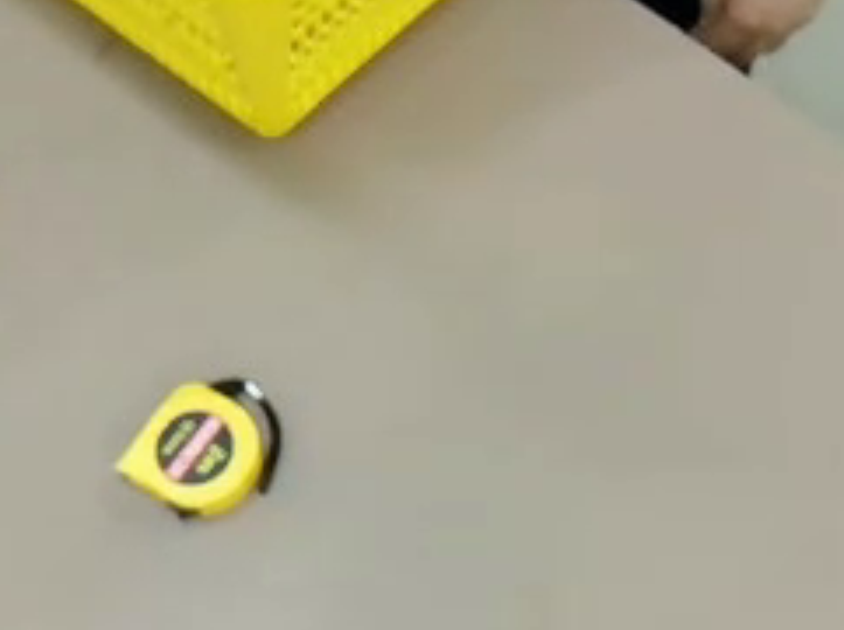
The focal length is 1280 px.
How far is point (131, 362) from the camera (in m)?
0.655
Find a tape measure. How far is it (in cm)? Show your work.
Location: (204, 449)
Edges: (169, 506), (257, 388)
Size in the image = sqrt((257 - 169)^2 + (506 - 388)^2) = 147 px
Actual size: about 7.3 cm
Depth = focal length * actual size / size in the image = 1280 * 7.3 / 147 = 63.6 cm
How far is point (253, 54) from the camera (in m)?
0.600
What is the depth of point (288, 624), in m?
0.597
